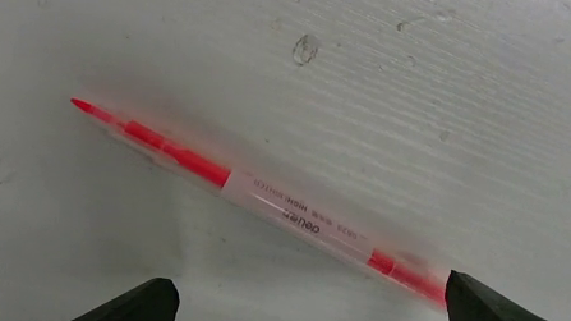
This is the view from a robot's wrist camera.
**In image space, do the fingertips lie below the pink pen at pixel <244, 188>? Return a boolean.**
true

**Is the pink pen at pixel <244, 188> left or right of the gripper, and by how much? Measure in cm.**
1.9 to the left

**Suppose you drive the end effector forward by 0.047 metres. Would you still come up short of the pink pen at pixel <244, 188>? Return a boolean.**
false

